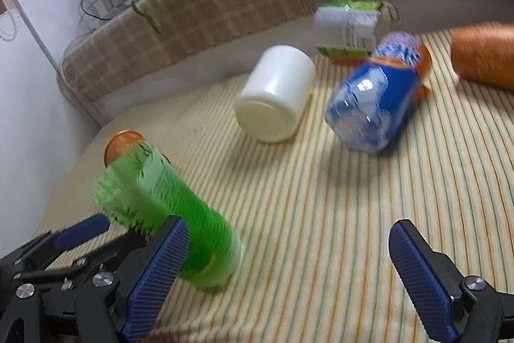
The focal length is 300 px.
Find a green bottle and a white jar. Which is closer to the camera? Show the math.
Green bottle: at (138, 191), depth ≈ 16.4 cm
White jar: at (271, 103), depth ≈ 29.7 cm
Compare the depths: 16.4 < 29.7
Closer to the camera: green bottle
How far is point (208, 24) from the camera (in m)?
0.47
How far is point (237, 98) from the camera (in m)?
0.31
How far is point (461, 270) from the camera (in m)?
0.16
